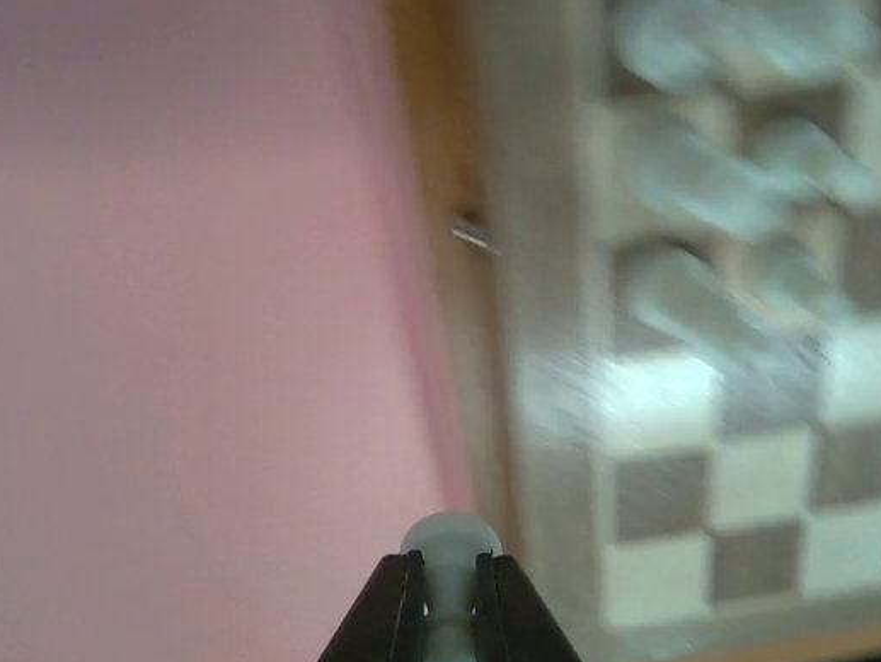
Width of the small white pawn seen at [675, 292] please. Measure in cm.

I'd put it at 1.8 cm.

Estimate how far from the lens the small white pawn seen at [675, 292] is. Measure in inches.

Approximately 6.5 in.

